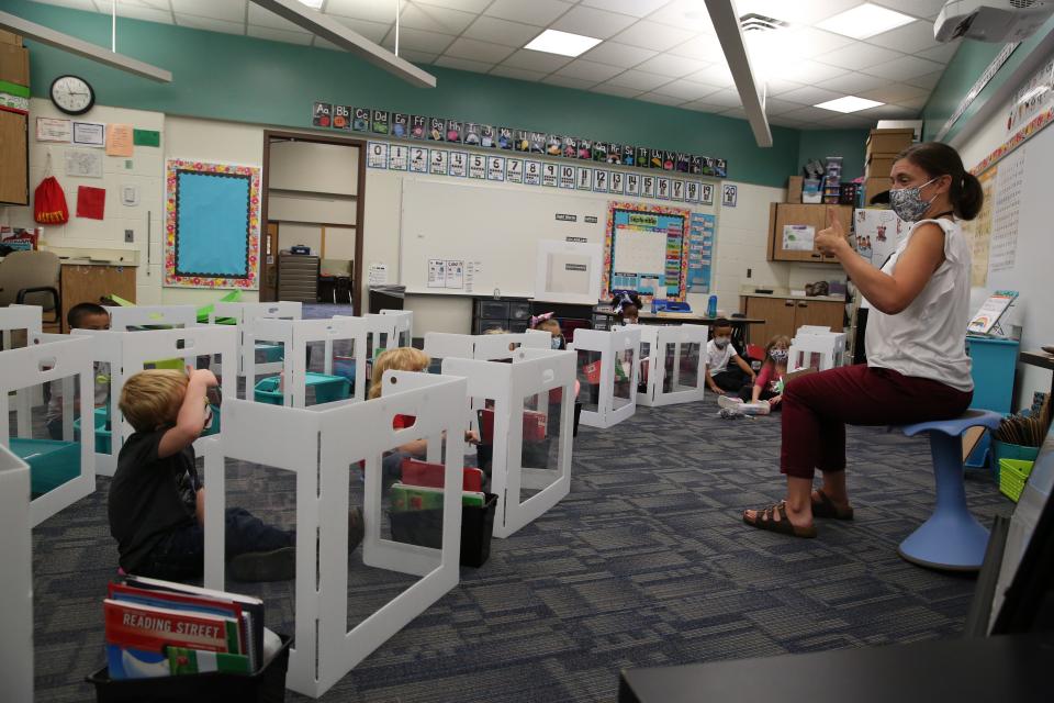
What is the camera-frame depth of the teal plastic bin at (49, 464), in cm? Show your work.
Opposite edges: (9, 448), (80, 448)
True size parallel to the image plane ≈ 24.2 cm
Apparent size = 80 - 9 = 71 px
Focal length ≈ 700 px
Distance from the camera = focal length * true size / apparent size = 700 * 24.2 / 71 = 238.6 cm
